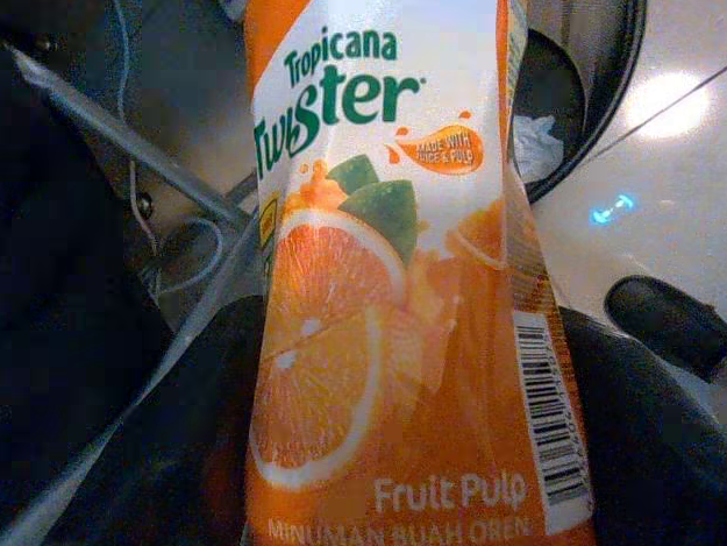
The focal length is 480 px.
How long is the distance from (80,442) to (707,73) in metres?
0.594

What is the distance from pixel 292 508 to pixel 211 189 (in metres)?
0.343

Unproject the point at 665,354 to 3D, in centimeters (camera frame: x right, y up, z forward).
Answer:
(32.2, -8.7, 49.6)

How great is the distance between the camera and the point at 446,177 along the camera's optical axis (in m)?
0.068

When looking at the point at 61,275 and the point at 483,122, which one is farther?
the point at 61,275

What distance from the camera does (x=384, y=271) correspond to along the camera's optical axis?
0.065 m

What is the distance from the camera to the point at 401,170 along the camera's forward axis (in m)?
0.068

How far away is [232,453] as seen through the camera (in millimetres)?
67

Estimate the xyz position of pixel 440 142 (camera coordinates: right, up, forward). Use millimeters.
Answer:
(11, 19, 69)

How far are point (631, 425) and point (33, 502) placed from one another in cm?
19.7

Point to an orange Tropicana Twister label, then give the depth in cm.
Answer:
(400, 298), 6.4 cm

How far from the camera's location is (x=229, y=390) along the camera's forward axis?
0.070 meters

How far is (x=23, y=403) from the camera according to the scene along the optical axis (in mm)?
182

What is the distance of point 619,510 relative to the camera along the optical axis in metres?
0.064

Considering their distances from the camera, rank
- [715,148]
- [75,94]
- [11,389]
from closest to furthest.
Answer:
[11,389]
[75,94]
[715,148]

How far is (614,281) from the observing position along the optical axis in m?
0.509

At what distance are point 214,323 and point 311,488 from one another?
3.5 cm

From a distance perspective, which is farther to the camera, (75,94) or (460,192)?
(75,94)
